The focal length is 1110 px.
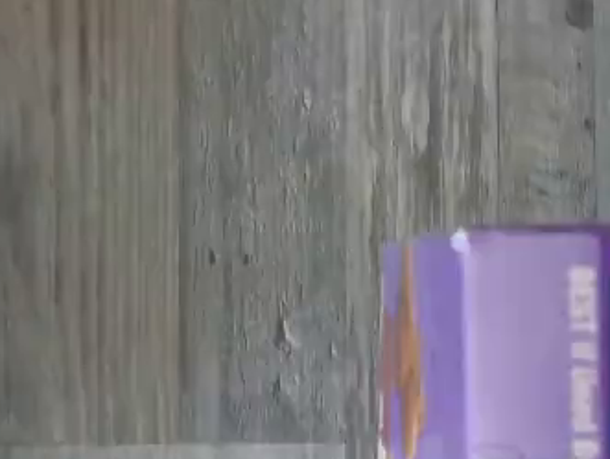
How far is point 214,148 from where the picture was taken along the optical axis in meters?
0.543

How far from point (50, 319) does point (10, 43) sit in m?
0.137

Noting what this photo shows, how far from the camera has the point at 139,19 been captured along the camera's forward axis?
0.547 m

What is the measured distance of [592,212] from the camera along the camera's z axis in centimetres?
53.5

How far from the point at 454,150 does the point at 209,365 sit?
0.158 metres

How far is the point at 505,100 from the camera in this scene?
1.765 ft

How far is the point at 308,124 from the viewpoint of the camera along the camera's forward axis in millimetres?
541

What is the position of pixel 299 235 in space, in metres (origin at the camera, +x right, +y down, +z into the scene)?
(-0.003, 0.003, 0.540)

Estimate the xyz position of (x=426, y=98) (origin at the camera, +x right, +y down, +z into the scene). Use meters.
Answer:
(0.059, -0.064, 0.539)

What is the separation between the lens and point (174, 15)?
21.50 inches

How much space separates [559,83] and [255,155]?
0.153m

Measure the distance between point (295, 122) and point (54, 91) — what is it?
4.69 inches

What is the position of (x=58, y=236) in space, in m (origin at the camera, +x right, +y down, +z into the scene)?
(-0.120, 0.004, 0.545)

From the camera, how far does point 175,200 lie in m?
0.543

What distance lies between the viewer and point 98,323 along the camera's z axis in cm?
54.3

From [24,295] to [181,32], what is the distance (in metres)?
0.149

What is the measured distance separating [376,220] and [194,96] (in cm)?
10.8

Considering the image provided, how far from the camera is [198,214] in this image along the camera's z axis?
21.36 inches
